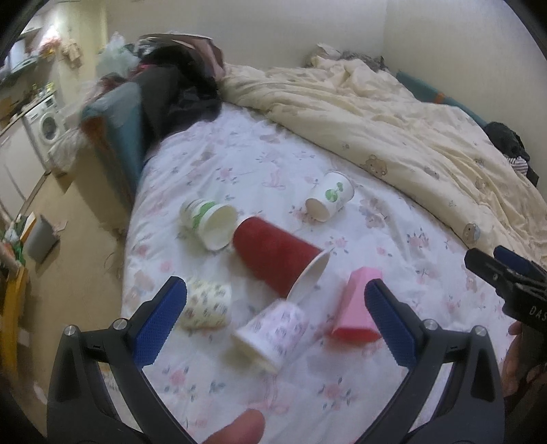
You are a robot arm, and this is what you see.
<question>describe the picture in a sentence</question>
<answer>Black gripper fingers reach over a bed with a floral sheet where several paper cups in different colors lie on their sides, with a bunched cream blanket and piled items behind them.</answer>
<question>the depth at the bed sheet at (239, 164), in cm? Tell me briefly.</question>
<answer>That's 46.3 centimeters.</answer>
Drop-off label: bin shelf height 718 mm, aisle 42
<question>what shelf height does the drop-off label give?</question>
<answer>The label gives a shelf height of 718 mm.</answer>
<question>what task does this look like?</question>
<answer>It looks like a gripper is about to pick up or sort paper cups scattered on a bed.</answer>
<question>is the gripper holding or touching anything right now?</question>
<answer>No, nothing.</answer>
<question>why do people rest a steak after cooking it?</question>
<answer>Resting helps the meat hold on to its juices when it's cut.</answer>
